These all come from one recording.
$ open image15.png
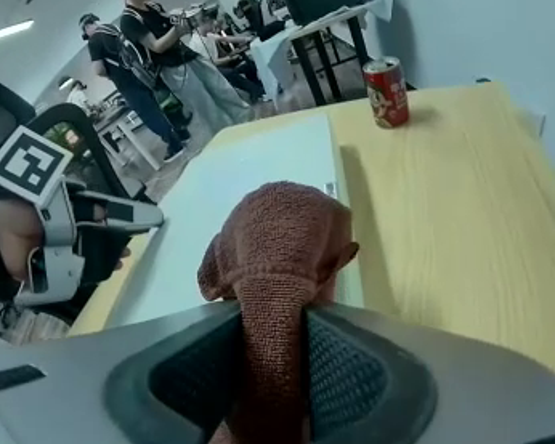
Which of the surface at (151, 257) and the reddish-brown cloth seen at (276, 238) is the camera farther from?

the surface at (151, 257)

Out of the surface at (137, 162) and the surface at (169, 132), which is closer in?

the surface at (169, 132)

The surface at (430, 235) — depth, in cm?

about 20.1 centimetres

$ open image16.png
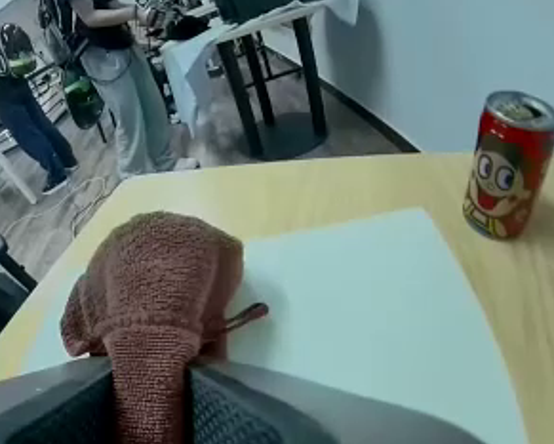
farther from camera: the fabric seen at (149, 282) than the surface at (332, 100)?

no

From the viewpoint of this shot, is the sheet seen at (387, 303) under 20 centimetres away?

yes

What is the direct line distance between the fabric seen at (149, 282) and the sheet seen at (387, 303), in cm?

about 10.4 centimetres

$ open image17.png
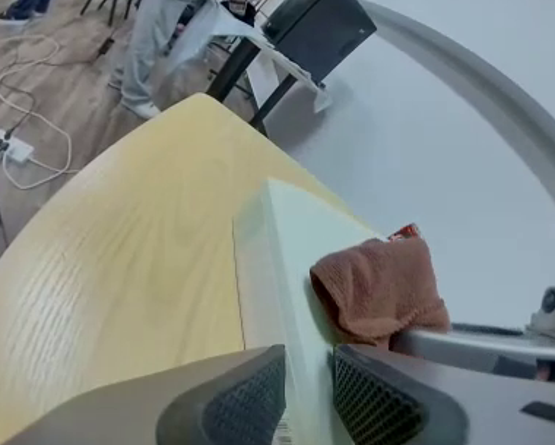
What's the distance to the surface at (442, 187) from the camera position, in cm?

about 85.5 centimetres

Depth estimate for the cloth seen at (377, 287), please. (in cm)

about 10.4 centimetres

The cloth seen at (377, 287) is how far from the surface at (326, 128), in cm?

about 160.5 centimetres

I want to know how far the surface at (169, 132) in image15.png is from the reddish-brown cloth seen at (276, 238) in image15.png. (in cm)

about 285.7 centimetres

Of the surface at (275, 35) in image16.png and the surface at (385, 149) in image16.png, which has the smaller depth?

the surface at (385, 149) in image16.png

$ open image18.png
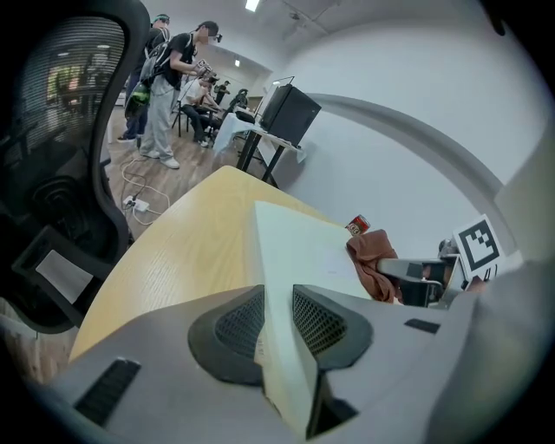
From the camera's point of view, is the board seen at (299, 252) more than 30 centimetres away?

no

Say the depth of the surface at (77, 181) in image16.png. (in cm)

about 206.1 centimetres

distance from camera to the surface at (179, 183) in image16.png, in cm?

about 34.3 centimetres

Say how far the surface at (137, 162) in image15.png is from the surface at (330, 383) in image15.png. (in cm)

about 382.3 centimetres

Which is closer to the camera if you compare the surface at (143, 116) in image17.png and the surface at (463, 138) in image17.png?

the surface at (463, 138) in image17.png

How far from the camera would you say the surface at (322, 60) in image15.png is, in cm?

about 175.2 centimetres

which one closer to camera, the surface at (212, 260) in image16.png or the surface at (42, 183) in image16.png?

the surface at (212, 260) in image16.png

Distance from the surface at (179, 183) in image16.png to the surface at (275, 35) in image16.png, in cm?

about 333.0 centimetres

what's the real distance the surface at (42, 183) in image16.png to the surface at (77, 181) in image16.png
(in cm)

about 51.3 centimetres

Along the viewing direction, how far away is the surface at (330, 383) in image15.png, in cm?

about 8.1 centimetres

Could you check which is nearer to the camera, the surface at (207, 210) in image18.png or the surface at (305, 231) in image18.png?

the surface at (305, 231) in image18.png

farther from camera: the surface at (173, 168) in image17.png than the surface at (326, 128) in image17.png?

no

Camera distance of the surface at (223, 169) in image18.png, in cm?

about 32.9 centimetres

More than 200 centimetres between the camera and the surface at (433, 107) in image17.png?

no

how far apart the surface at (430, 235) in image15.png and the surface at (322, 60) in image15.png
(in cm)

about 209.3 centimetres

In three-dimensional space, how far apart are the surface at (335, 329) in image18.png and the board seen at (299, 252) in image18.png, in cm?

about 9.6 centimetres

